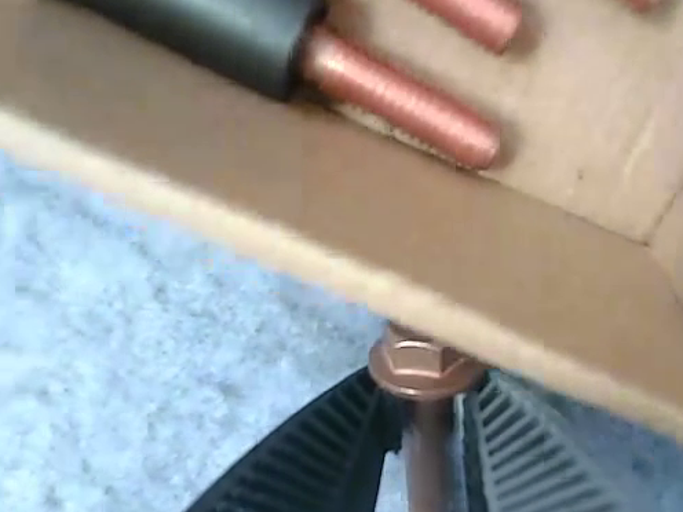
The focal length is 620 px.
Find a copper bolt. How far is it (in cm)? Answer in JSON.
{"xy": [338, 66], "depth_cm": 9.2}
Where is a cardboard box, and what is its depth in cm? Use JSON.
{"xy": [664, 260], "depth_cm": 10.1}
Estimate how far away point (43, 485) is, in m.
0.146
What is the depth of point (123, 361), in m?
0.131
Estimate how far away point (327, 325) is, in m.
0.123
